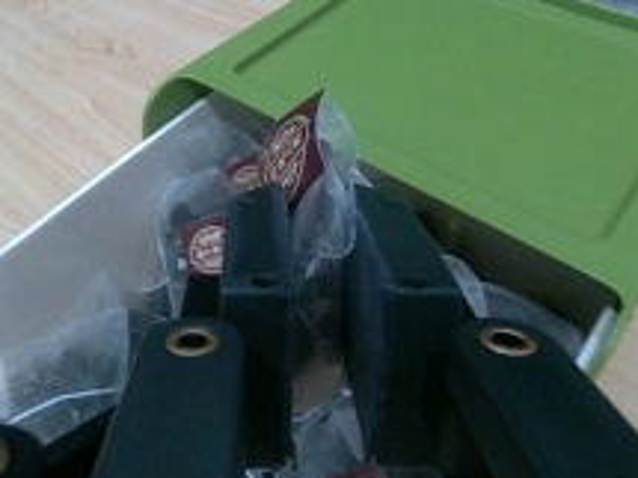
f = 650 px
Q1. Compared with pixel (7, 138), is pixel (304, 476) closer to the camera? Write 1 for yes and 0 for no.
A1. 1

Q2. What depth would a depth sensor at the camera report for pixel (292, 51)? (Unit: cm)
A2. 21.2

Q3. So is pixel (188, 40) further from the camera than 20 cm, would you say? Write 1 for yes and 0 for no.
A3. 1

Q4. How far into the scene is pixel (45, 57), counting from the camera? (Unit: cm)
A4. 42.3

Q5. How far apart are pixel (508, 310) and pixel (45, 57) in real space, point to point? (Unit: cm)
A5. 36.8

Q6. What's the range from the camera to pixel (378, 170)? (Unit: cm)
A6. 17.1

